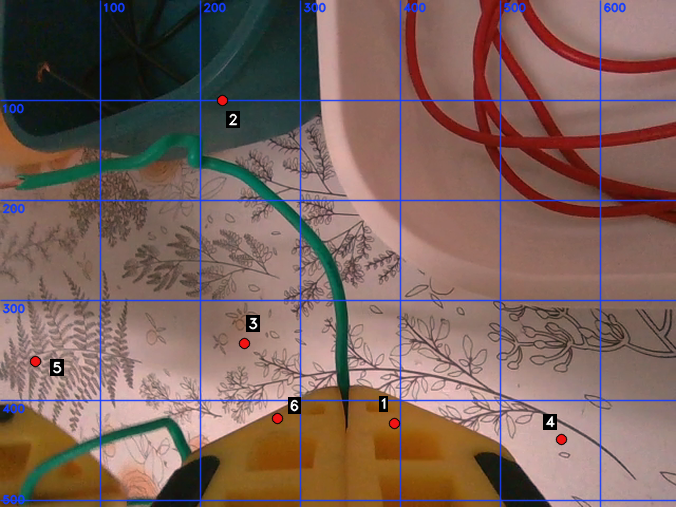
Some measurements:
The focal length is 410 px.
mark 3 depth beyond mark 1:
4.6 inches
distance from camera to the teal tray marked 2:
5.2 inches
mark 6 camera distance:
3.0 inches
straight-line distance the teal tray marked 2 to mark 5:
10.0 inches
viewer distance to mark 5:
10.8 inches
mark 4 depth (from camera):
5.0 inches
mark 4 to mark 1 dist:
3.3 inches
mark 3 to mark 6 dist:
4.7 inches
